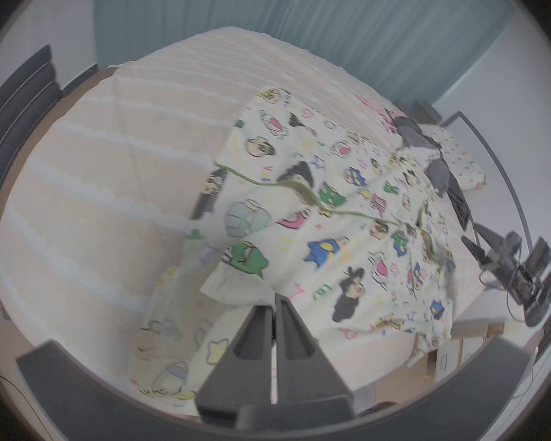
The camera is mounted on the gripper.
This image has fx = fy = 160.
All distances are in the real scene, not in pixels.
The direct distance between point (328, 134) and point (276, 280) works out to 278 mm.
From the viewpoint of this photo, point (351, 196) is 217 mm away.
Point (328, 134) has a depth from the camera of 277 mm.
